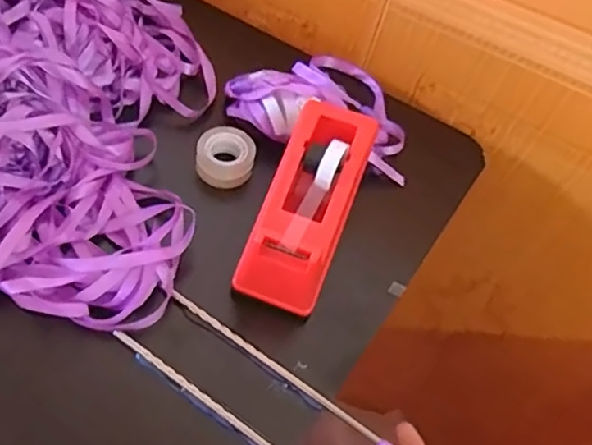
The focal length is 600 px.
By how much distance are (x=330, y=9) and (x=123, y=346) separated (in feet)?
1.244

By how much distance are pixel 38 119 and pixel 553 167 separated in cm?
45.4

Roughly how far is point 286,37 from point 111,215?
29.8cm

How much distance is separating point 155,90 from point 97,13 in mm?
82

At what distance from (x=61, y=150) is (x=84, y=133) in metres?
0.024

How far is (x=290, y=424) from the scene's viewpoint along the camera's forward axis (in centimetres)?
39.4

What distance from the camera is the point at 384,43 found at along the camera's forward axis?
59.6 centimetres

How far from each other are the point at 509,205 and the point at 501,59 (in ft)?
0.487

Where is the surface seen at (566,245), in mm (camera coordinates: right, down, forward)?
(255, 24, 644)

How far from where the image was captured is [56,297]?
39.3 cm

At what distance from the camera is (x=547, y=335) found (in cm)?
74.5

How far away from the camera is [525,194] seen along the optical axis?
0.624 m

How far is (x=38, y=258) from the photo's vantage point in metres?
0.407

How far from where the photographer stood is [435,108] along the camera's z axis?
61.4cm

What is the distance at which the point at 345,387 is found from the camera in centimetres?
103.8

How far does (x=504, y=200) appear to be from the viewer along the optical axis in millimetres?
635

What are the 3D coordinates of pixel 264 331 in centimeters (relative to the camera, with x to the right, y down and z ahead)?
(-2.5, 7.9, 43.3)

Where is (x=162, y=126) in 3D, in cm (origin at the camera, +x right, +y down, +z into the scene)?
(-12.3, -8.7, 53.6)
